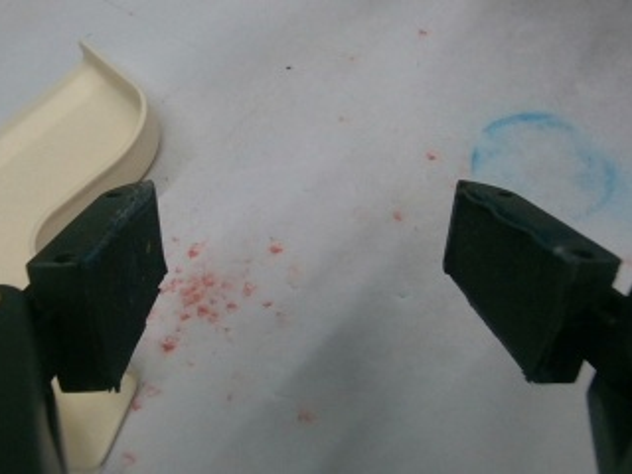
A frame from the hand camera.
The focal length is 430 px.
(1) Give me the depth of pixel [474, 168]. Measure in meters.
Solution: 0.161 meters from the camera.
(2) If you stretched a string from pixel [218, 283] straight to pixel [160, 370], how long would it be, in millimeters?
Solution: Somewhere around 35 millimeters.
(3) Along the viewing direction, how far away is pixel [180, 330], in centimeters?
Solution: That's 14.8 centimeters.
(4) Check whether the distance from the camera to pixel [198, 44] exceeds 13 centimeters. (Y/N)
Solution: Y.
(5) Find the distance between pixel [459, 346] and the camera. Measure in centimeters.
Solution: Estimated at 13.3 centimeters.
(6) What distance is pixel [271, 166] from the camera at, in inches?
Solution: That's 6.9 inches.
